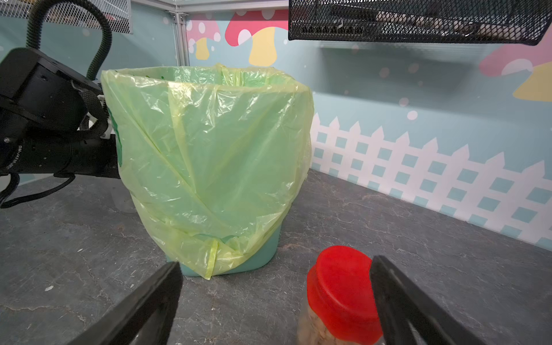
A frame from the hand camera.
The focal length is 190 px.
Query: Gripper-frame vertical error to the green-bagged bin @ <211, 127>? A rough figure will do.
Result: Up 4 cm
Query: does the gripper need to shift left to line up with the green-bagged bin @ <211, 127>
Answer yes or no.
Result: Yes
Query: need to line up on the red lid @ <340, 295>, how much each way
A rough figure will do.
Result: Right 6 cm, then down 7 cm
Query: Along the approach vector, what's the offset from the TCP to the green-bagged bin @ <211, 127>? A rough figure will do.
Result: 10 cm
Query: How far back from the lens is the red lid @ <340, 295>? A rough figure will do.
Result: 16 cm
